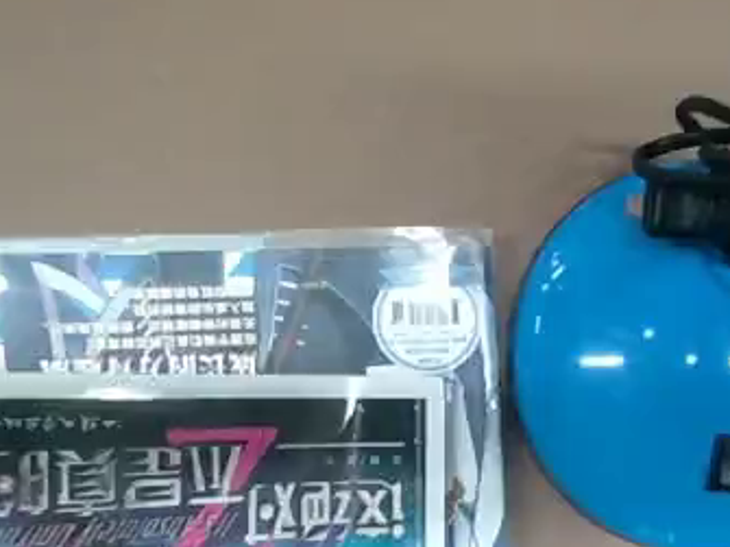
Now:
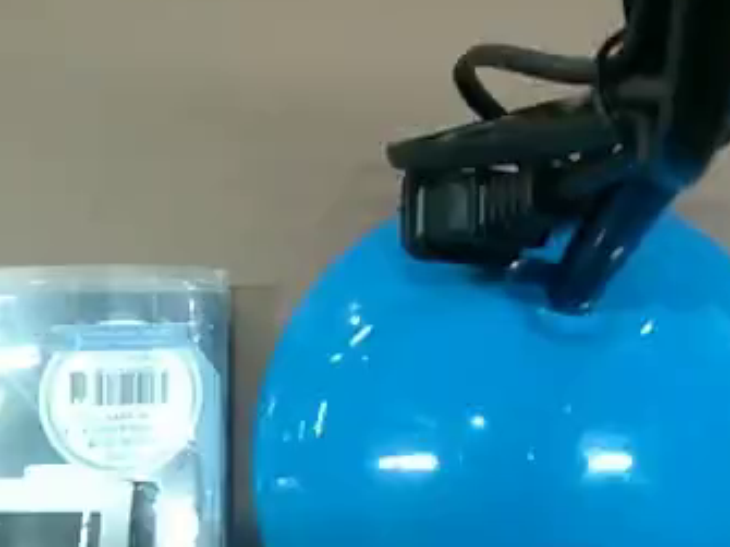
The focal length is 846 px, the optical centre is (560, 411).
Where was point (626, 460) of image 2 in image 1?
out of view
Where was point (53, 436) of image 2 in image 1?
[383, 346]
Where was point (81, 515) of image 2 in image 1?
[415, 400]
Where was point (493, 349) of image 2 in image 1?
[675, 286]
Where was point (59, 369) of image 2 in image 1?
[385, 299]
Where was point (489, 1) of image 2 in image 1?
[662, 5]
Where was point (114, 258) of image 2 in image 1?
[404, 214]
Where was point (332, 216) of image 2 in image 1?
[553, 182]
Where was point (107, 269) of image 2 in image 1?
[409, 226]
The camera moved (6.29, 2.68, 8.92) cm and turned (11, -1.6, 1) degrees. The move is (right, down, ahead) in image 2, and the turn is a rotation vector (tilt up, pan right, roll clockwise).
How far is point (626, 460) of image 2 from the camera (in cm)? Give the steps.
Same point in image 1: out of view, so can't triangulate
Depth ≈ 20.3 cm
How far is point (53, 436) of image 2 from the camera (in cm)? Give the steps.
Same point in image 1: (383, 346)
Lens distortion: small
Without the rotation = (383, 346) rotated by (-11, 1.6, -1) degrees = (407, 512)
Shift in x = 407 - 53 = 354 px
Pixels from centre = 407 - 560 = -153 px
Depth = (focal length × move right - pixels from centre × move ahead) / shift = (846 × 6.29 - (-153) × 8.92) / 354 = (5321.34 - (-1364.76)) / 354 = 6686.1 / 354 = 18.9 cm
